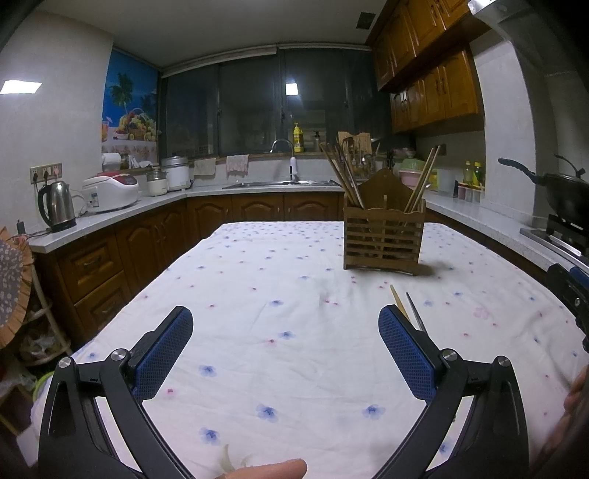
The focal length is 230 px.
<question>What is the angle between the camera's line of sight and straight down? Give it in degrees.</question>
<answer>71</answer>
